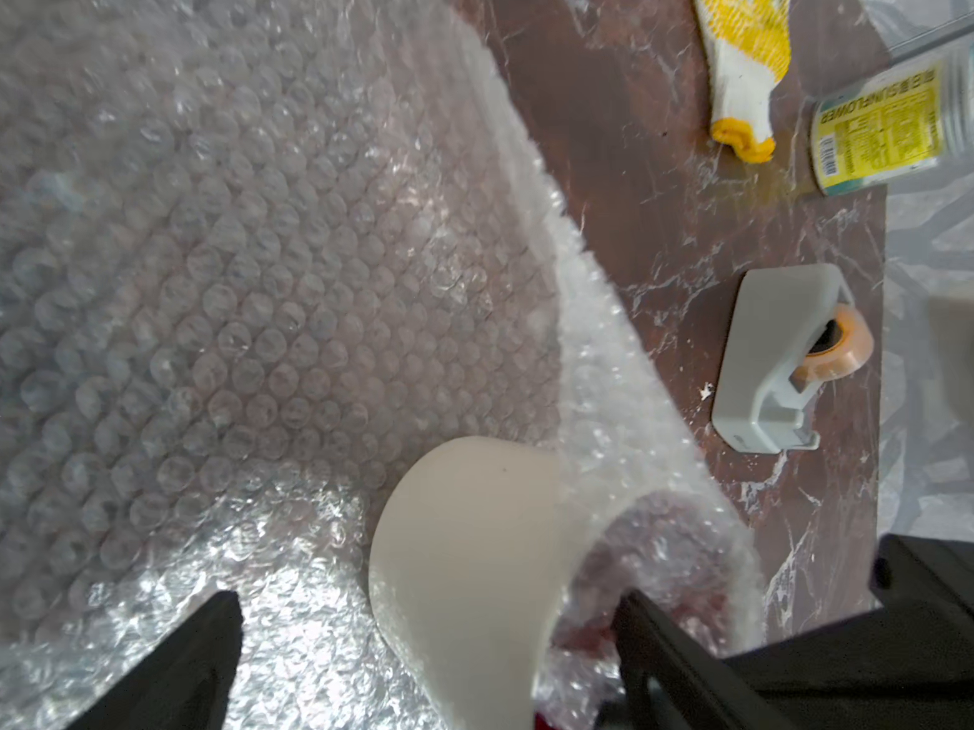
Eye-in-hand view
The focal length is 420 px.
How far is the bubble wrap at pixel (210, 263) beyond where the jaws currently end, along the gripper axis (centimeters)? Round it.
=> 6 centimeters along the approach axis.
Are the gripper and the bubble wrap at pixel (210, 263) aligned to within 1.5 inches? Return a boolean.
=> False
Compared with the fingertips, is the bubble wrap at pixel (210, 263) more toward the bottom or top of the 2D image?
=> The bubble wrap at pixel (210, 263) is closer to the top edge than the fingertips.
